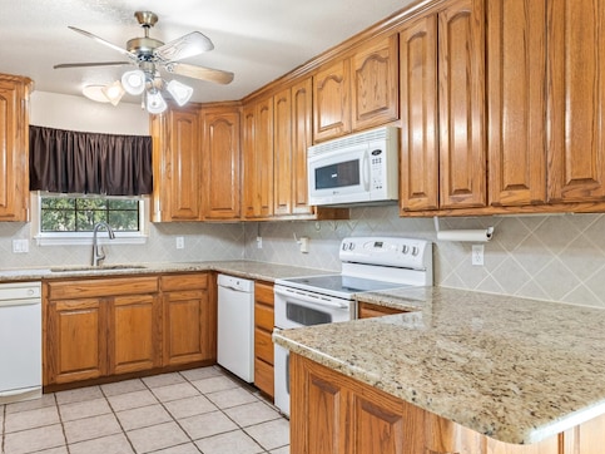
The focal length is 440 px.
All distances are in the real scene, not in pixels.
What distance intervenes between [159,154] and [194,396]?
2.15m

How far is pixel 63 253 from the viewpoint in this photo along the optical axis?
12.2 ft

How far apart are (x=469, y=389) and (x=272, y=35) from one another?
2.37m

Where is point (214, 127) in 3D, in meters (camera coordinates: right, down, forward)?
(-0.83, -0.94, 4.08)

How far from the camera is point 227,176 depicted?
405 centimetres

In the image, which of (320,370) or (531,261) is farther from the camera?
(531,261)

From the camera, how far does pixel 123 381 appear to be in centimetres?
349

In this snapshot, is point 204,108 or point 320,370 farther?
point 204,108

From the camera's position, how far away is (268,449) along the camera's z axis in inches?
98.2

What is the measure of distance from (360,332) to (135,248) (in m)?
3.17

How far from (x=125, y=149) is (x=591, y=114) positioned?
140 inches

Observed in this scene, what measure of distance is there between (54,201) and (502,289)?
3.58 meters

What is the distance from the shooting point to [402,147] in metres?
2.47

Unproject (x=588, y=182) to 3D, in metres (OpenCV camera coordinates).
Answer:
(1.05, -0.17, 1.71)

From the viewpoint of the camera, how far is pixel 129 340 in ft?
11.5

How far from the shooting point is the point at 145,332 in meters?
3.57

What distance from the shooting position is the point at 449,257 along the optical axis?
262cm

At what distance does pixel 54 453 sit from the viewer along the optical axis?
237cm

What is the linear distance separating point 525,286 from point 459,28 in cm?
129

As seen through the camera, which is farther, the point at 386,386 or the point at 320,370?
the point at 320,370

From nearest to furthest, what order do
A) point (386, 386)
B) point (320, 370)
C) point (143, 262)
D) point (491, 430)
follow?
point (491, 430), point (386, 386), point (320, 370), point (143, 262)

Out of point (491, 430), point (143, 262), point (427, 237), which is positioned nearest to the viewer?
point (491, 430)

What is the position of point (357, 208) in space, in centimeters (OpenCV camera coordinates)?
(40, -13, 326)
